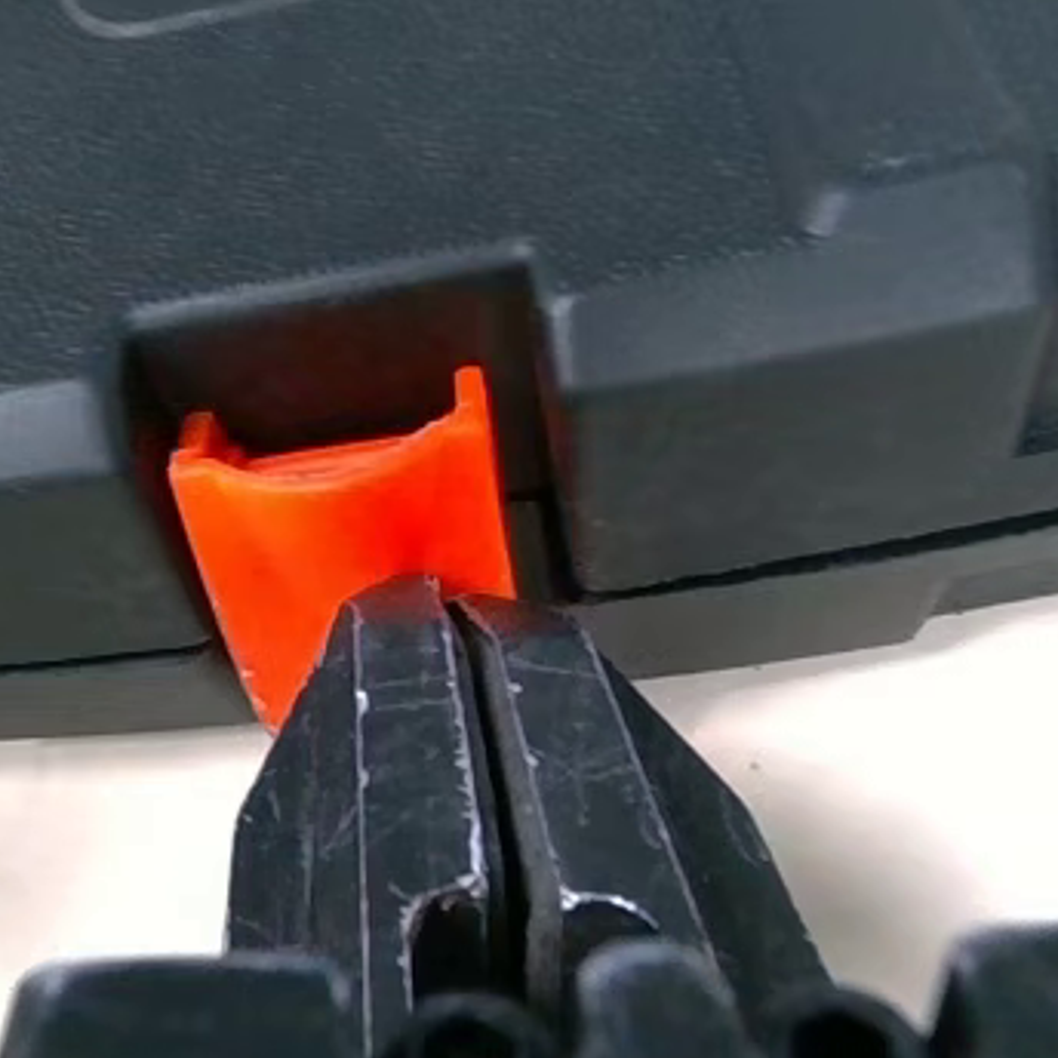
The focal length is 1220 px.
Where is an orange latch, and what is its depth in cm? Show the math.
Location: (330, 524)
Opposite edges: (200, 577), (506, 525)
Apparent size = sqrt((506 - 200)^2 + (577 - 525)^2) = 310 px
Physical size: about 2.8 cm
Distance from the camera = focal length * physical size / apparent size = 1220 * 2.8 / 310 = 11.0 cm
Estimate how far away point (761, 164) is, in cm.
9.8
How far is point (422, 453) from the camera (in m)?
0.101
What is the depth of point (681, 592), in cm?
11.9
